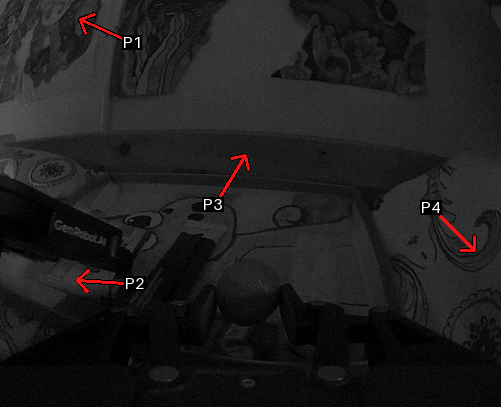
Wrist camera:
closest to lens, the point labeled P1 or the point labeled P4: the point labeled P4
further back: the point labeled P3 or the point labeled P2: the point labeled P3
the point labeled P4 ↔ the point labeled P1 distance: 73.2 cm
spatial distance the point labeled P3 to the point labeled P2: 25.9 cm
